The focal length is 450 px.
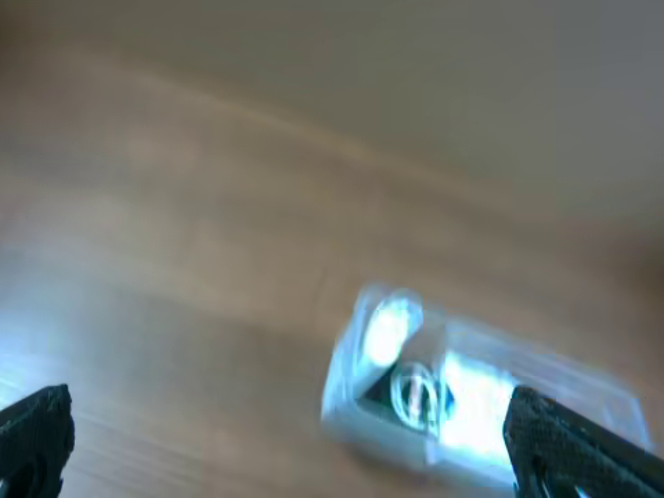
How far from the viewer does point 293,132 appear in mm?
727

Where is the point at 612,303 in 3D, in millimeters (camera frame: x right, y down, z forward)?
(433, 85, 733)

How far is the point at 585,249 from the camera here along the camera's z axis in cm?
79.4

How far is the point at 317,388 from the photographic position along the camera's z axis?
1.598 feet

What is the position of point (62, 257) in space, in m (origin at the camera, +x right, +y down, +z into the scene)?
(-0.299, 0.010, 0.473)

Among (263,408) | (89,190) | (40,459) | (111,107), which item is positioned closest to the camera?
(40,459)

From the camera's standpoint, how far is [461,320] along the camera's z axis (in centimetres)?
61.2

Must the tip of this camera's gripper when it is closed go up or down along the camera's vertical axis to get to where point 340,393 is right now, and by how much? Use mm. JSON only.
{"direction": "down", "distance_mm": 120}

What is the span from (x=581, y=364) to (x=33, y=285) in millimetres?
688

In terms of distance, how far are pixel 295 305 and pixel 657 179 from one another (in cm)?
62.5

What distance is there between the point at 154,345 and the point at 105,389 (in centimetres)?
6.2

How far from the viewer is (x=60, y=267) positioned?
1.528 feet

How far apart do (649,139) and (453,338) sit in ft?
1.410

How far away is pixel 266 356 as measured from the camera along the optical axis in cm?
48.8

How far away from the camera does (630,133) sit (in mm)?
695

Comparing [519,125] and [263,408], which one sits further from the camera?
[519,125]

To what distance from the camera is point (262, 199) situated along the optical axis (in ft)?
2.035

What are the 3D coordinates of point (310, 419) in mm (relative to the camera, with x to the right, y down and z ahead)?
(-23, 177, 464)

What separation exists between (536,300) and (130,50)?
28.34 inches

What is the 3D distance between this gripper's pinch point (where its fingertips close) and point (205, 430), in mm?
374

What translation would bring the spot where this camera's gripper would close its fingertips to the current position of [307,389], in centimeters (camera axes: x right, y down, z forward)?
(-1.8, 11.7, 38.8)

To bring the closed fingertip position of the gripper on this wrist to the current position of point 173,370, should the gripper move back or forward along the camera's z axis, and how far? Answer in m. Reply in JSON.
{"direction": "forward", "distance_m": 0.350}

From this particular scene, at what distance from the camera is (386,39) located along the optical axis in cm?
62.0

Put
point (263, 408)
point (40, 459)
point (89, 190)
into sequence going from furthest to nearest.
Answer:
point (89, 190) → point (263, 408) → point (40, 459)

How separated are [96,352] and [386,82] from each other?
52.8cm

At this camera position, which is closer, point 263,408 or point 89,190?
point 263,408

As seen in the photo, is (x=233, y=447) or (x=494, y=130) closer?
(x=233, y=447)
